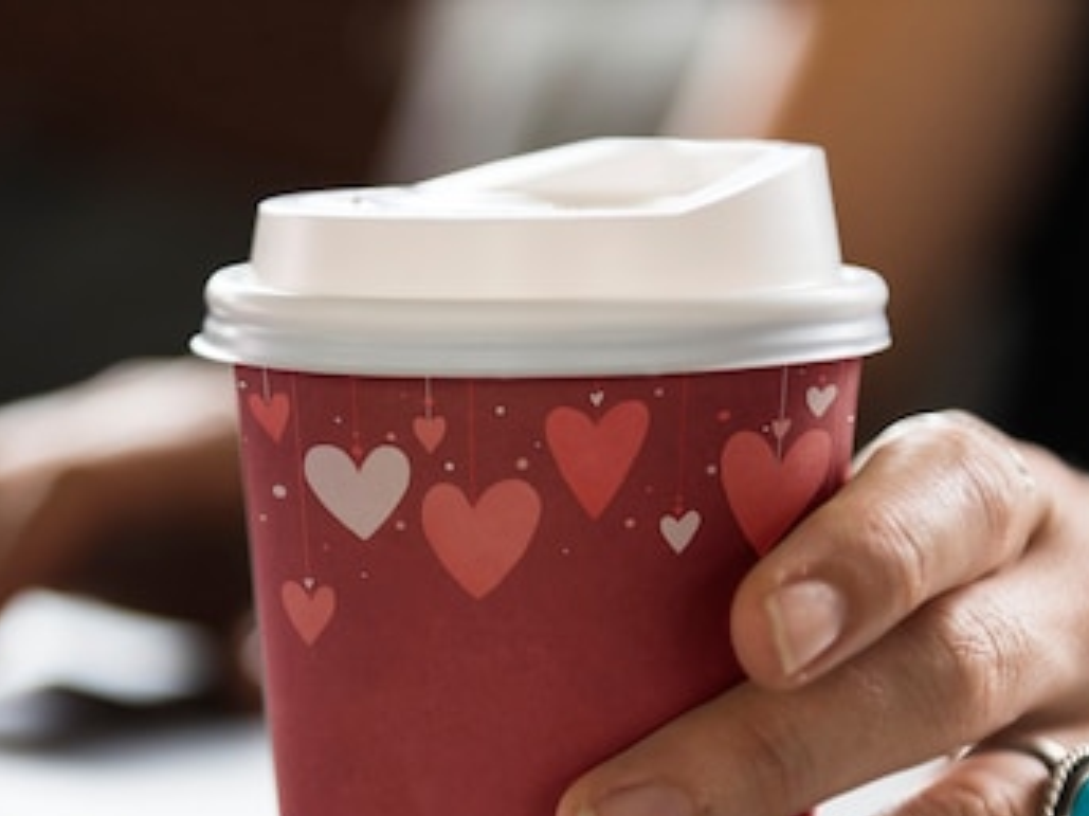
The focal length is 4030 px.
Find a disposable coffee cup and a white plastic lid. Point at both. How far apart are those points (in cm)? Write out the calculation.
Disposable coffee cup: pixel (519, 560), depth ≈ 51.3 cm
White plastic lid: pixel (557, 271), depth ≈ 50.1 cm
Offset across the image ≈ 3.6 cm
Depth offset = 51.3 − 50.1 = 1.2 cm
Distance = √(offset across the image² + depth offset²) = √(3.6² + 1.2²) = 3.8 cm
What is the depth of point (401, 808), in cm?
52.8
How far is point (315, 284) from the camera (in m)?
0.515
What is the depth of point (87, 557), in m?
0.826
